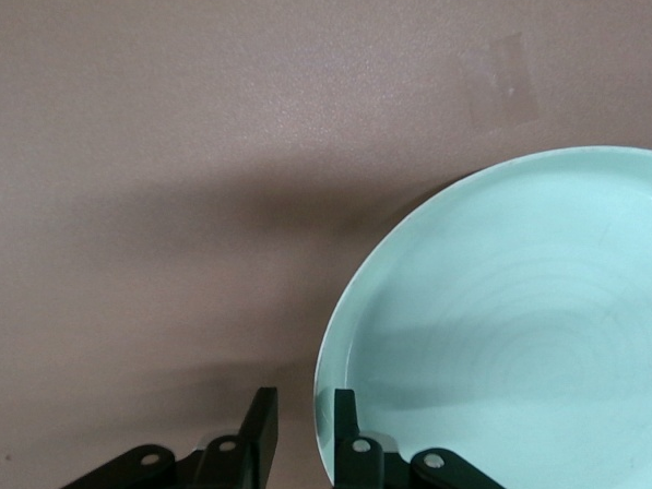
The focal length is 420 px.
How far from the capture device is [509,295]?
0.523 ft

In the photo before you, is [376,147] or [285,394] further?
[285,394]

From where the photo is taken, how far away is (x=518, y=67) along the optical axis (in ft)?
0.485

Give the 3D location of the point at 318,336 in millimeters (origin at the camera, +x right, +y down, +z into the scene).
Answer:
(-3, 38, 173)

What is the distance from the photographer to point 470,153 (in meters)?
0.154

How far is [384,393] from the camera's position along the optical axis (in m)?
0.170

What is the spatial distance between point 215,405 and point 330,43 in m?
0.150

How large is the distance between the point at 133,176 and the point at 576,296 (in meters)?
0.173

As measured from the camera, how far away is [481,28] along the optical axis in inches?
5.72

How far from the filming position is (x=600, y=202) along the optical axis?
0.149 meters

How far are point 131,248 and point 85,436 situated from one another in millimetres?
89

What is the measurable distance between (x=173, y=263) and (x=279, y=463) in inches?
3.93

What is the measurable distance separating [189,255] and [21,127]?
0.075 m

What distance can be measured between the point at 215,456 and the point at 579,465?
0.160 m

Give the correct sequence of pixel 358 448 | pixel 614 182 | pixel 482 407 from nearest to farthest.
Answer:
pixel 358 448, pixel 614 182, pixel 482 407

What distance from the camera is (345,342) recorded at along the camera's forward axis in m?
0.162

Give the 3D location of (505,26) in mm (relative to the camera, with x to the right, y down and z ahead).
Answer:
(61, -75, 145)

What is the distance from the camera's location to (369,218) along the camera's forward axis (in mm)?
161

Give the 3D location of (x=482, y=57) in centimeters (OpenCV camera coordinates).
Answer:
(5.4, -6.5, 14.7)

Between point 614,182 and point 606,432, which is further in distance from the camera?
point 606,432

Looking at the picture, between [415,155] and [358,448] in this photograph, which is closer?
[358,448]

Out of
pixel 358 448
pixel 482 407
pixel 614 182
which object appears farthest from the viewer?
pixel 482 407

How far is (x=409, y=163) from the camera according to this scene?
0.156 meters
